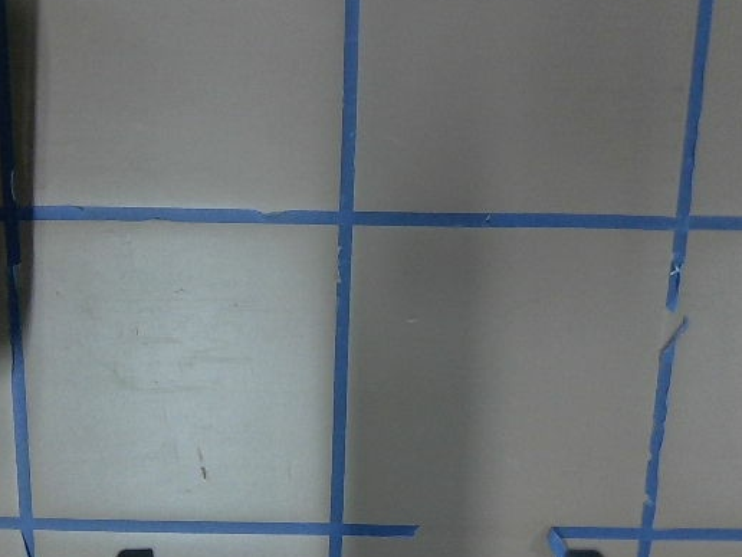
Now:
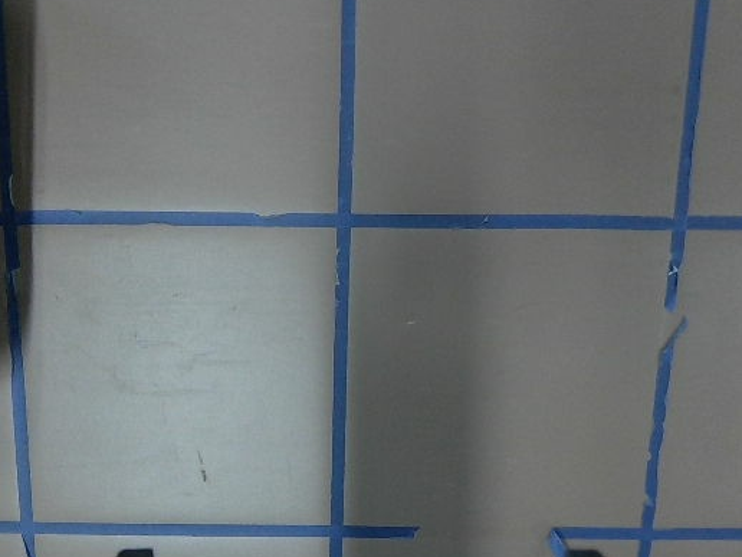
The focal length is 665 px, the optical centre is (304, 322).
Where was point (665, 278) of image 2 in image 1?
[666, 278]
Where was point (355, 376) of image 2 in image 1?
[356, 374]
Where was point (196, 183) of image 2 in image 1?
[198, 180]
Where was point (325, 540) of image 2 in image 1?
[325, 538]
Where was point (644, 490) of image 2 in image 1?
[645, 489]
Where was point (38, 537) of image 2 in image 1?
[36, 533]
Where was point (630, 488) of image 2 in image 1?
[630, 488]
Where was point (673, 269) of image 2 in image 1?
[675, 269]
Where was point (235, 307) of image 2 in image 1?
[236, 304]
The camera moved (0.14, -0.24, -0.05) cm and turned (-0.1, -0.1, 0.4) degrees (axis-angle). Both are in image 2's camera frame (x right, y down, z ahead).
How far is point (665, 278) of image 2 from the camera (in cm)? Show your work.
In image 1: (666, 278)
Lens distortion: small
Corrected for the turn = (666, 278) rotated by (0.1, 0.1, -0.4) degrees = (667, 274)
Disparity in y = 274 − 278 = -4 px, too small to triangulate
Depth by eye ≈ 48.4 cm
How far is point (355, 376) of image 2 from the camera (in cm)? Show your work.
In image 1: (356, 374)
Lens distortion: small
Corrected for the turn = (356, 374) rotated by (0.1, 0.1, -0.4) degrees = (358, 372)
Disparity in y = 372 − 376 = -4 px, too small to triangulate
Depth by eye ≈ 49.9 cm
